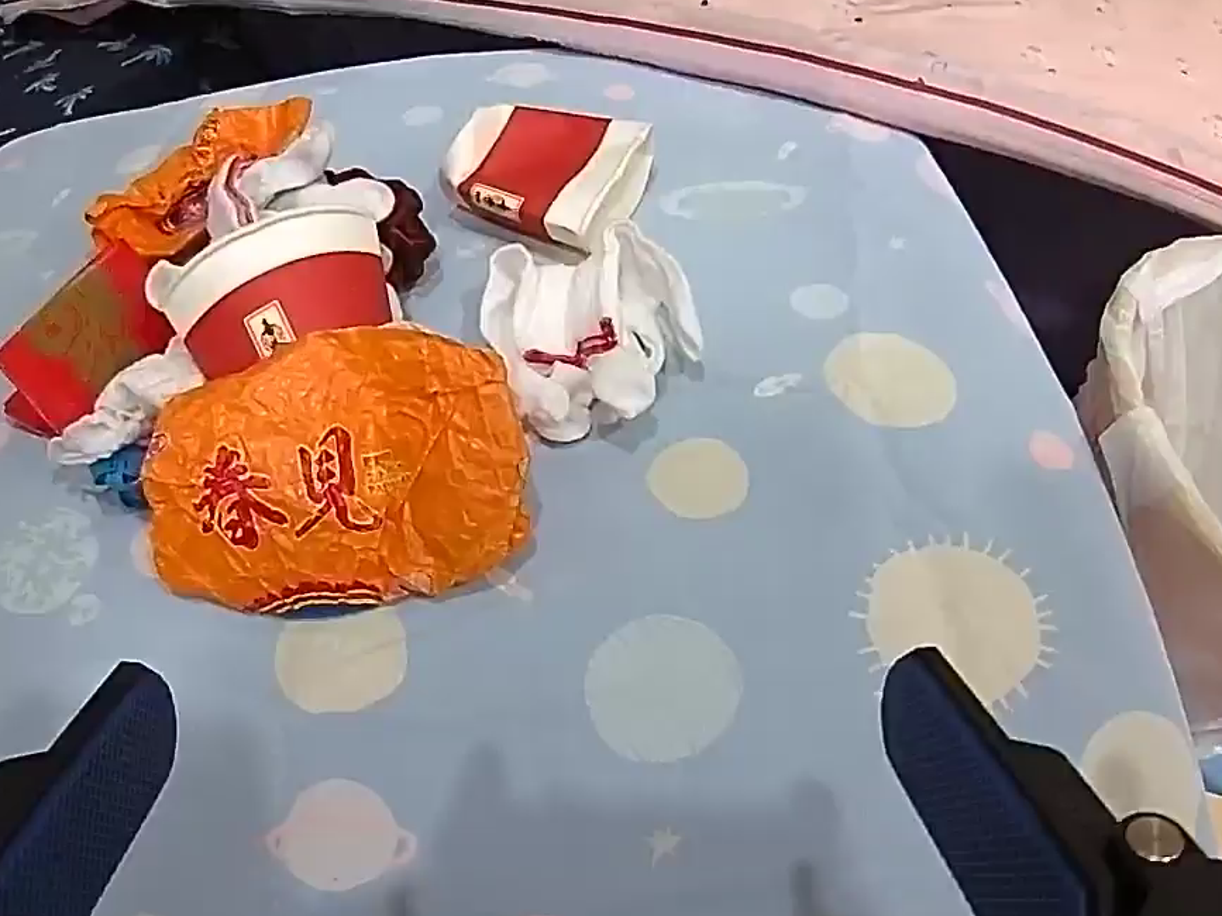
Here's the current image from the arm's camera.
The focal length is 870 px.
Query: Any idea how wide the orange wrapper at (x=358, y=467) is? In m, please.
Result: 0.090
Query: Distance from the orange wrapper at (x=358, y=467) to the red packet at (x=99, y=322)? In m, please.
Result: 0.159
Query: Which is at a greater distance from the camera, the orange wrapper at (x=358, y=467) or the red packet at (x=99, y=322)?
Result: red packet
